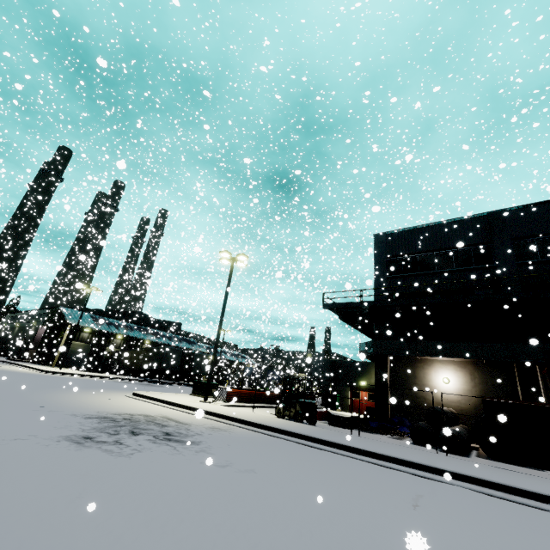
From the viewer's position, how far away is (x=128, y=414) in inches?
436

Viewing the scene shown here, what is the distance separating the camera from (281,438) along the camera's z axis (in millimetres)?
10328

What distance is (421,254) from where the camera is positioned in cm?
2156

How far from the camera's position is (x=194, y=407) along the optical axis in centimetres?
1391

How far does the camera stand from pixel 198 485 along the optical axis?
5.00m

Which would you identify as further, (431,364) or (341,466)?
(431,364)

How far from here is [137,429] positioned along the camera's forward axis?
8758mm

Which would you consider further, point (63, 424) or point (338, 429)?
point (338, 429)

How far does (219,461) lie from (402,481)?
4659mm

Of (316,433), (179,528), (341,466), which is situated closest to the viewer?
(179,528)

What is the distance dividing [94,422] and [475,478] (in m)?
11.3

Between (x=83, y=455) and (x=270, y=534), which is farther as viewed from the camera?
(x=83, y=455)

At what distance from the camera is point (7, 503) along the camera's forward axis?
3.60 metres

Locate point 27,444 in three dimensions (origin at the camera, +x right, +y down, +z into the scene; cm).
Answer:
(-536, 368, 596)

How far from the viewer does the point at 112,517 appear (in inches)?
141

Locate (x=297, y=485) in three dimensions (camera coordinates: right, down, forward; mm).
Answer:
(474, 4369, 5719)

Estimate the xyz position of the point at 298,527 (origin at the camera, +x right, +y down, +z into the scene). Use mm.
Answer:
(342, 3649, 3979)

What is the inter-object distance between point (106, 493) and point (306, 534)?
306 cm

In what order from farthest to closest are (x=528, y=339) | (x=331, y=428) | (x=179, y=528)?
(x=528, y=339) > (x=331, y=428) > (x=179, y=528)

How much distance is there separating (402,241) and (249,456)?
20.6 meters

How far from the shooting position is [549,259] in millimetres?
17000

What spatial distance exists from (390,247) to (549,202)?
10.0 m

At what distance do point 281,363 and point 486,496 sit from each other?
7543 cm
